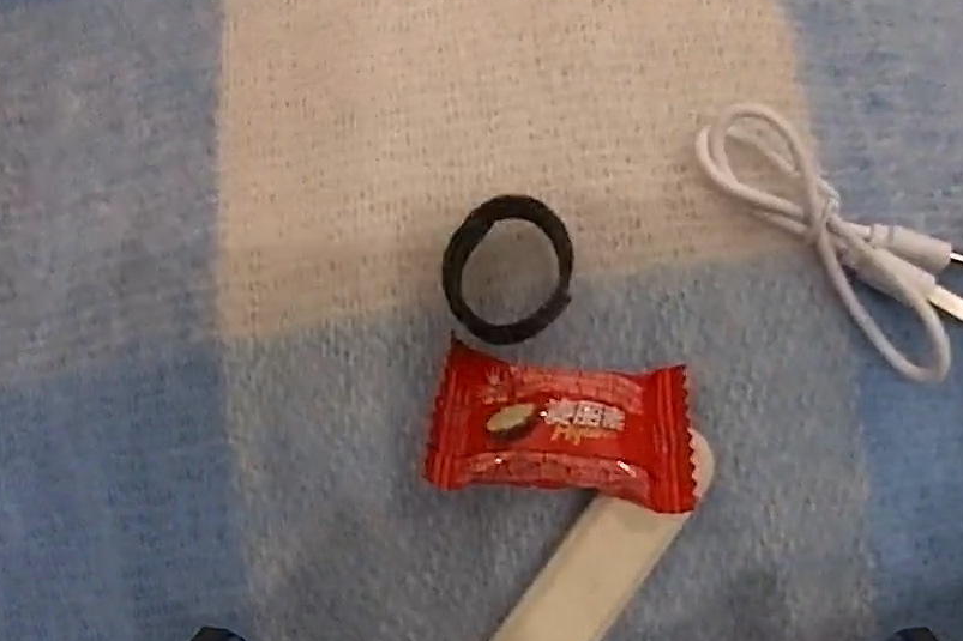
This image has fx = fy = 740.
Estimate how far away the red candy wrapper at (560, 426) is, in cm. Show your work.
True span ≈ 4.6 cm
Edge pixels: (432, 413), (690, 440)
Span in the image = √((690 − 432)² + (440 − 413)²) = 259 px
Depth = focal length × true span ÷ span in the image = 740 × 4.6 ÷ 259 = 13.1 cm
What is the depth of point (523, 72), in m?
0.142
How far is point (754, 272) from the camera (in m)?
0.145
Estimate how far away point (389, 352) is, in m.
0.137
